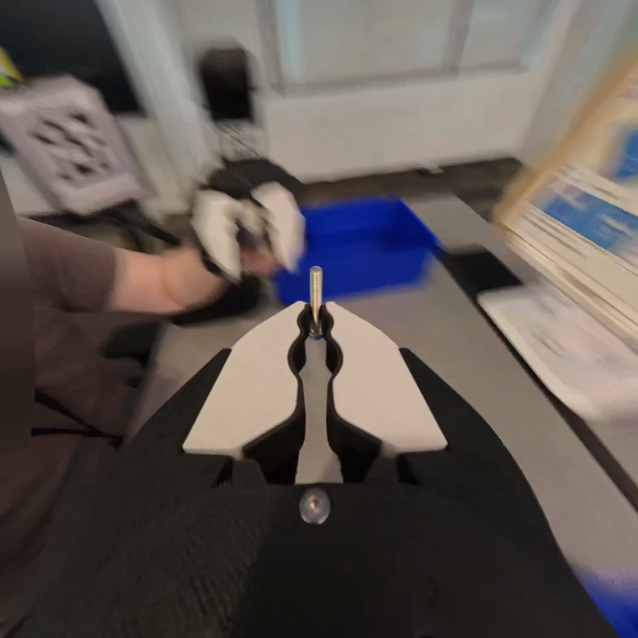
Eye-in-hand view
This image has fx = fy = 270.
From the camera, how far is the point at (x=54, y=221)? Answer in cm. 216.8 centimetres
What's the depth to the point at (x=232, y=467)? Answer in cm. 6.1 centimetres
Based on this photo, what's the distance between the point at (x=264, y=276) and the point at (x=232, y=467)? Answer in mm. 560 millimetres
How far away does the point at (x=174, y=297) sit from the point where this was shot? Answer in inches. 19.1 inches
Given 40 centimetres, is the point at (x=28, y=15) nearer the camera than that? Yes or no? no
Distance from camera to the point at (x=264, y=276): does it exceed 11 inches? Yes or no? yes
